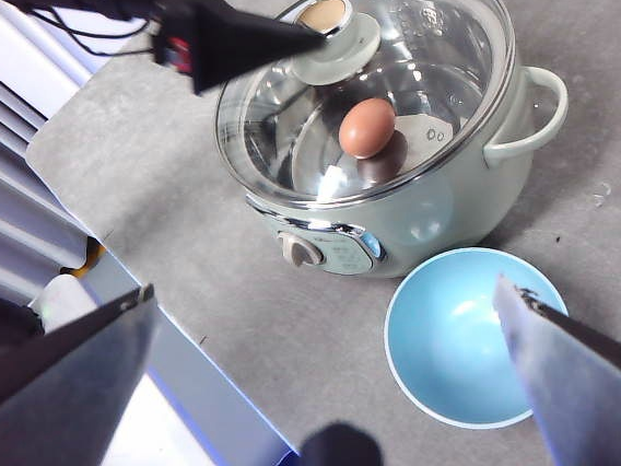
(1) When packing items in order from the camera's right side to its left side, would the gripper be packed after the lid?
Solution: yes
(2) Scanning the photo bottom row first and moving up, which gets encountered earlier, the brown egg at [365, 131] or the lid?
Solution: the brown egg
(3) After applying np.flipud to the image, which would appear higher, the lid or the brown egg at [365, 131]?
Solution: the brown egg
